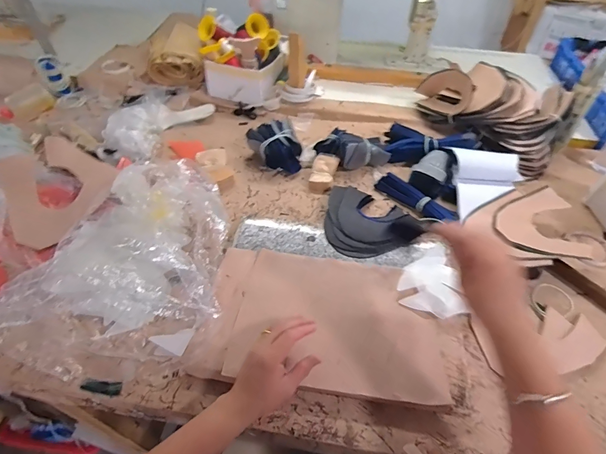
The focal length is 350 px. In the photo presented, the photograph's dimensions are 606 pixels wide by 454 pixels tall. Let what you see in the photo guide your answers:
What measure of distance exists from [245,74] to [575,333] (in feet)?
2.878

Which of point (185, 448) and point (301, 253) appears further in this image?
point (301, 253)

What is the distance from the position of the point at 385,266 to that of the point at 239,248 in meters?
0.260

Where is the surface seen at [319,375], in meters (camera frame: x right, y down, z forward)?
(0.024, 0.205, 0.478)

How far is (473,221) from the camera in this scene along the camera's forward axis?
0.663m

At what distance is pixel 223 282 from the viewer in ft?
1.874

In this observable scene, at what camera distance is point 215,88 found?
0.933m

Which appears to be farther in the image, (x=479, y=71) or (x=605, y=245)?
(x=479, y=71)

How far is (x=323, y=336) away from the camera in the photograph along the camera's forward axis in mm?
523

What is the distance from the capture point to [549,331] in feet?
1.762

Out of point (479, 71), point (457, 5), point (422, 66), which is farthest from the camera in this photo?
point (457, 5)

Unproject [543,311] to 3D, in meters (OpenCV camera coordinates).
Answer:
(0.403, 0.141, 0.561)

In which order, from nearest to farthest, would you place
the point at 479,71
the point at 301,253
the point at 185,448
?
1. the point at 185,448
2. the point at 301,253
3. the point at 479,71

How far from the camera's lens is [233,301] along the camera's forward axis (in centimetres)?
55.4

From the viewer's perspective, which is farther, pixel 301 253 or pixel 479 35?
pixel 479 35

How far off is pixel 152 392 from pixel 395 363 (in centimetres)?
34.1

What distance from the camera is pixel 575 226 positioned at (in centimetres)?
67.7

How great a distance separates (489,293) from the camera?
355mm

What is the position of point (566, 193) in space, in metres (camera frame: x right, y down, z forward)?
(0.579, -0.074, 0.736)

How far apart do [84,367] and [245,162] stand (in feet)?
1.651

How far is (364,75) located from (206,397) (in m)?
0.944

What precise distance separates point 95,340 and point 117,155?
1.399 feet

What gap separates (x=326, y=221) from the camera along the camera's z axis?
667 millimetres
